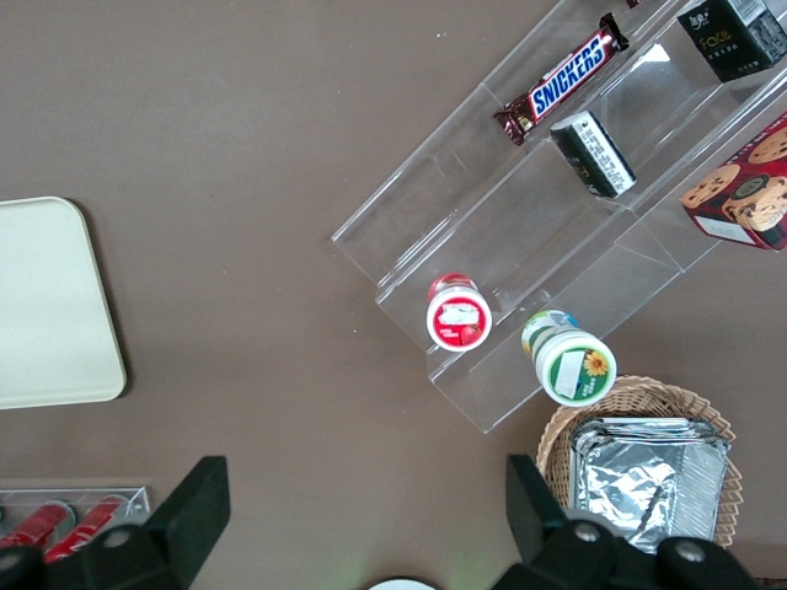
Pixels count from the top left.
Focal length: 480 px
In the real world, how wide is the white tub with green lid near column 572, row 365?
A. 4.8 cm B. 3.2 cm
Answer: A. 4.8 cm
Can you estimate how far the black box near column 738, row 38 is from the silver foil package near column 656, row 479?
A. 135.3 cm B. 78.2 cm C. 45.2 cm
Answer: C. 45.2 cm
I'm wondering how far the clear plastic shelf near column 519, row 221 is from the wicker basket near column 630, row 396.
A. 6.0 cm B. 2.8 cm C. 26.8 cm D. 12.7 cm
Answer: C. 26.8 cm
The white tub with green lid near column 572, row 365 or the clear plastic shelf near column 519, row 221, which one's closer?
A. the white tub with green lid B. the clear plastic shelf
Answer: A. the white tub with green lid
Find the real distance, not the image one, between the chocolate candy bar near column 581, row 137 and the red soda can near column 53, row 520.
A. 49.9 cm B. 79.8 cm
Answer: B. 79.8 cm
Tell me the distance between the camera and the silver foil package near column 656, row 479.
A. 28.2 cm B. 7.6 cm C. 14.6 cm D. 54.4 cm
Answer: D. 54.4 cm
